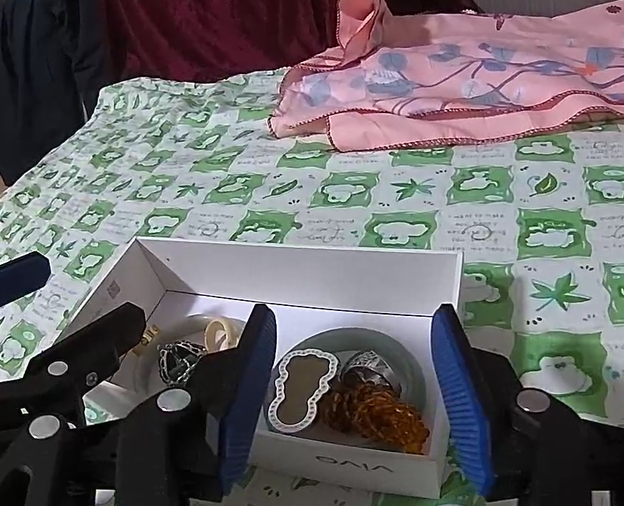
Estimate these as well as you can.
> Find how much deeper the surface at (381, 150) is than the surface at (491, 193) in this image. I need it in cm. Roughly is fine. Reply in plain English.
The extra depth of the surface at (381, 150) over the surface at (491, 193) is 7 cm.
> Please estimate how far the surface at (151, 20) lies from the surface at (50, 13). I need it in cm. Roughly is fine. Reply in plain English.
Straight-line distance, the surface at (151, 20) to the surface at (50, 13): 36 cm.
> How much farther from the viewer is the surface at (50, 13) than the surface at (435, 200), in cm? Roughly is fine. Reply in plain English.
The front-to-back separation from the surface at (435, 200) back to the surface at (50, 13) is 43 cm.
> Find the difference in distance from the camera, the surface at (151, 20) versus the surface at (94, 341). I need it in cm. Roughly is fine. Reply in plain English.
Subtracting the depth of the surface at (94, 341) from that of the surface at (151, 20) gives 45 cm.
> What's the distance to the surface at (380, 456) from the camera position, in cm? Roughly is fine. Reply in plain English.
The camera depth at the surface at (380, 456) is 13 cm.
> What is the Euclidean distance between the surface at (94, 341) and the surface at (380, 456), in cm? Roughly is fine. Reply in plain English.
Straight-line distance, the surface at (94, 341) to the surface at (380, 456): 10 cm.
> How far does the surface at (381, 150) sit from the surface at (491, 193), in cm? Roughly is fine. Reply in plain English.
The 3D distance between the surface at (491, 193) and the surface at (381, 150) comes to 10 cm.
